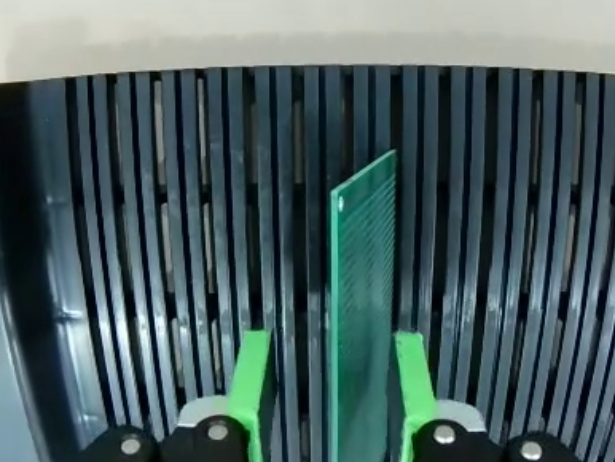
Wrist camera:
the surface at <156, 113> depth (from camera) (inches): 7
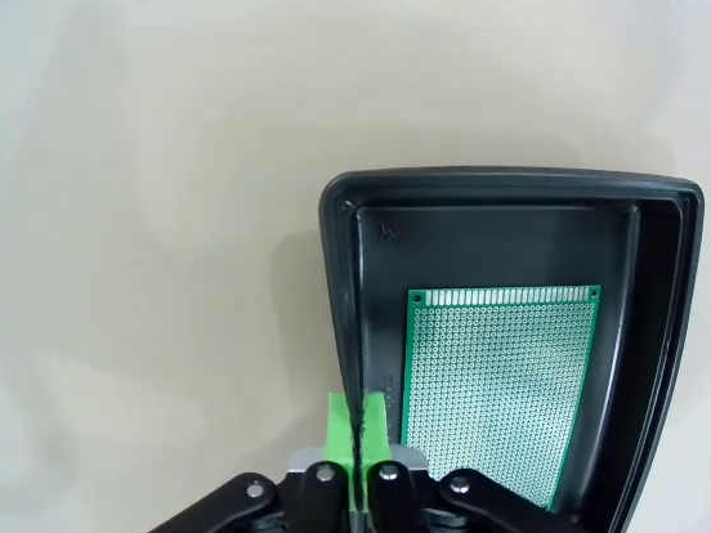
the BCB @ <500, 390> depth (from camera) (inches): 6
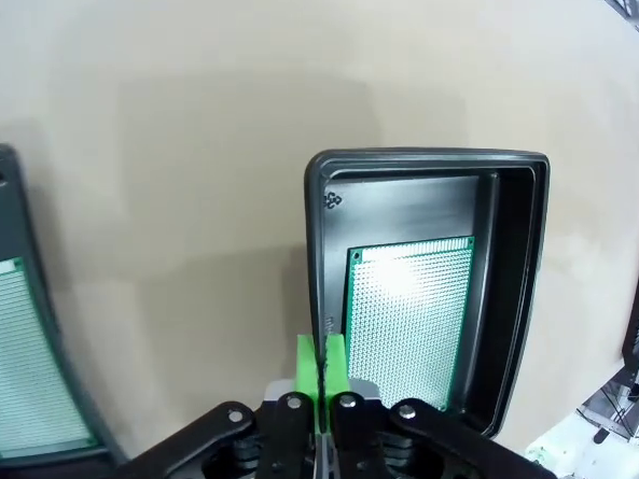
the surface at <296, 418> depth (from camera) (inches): 4
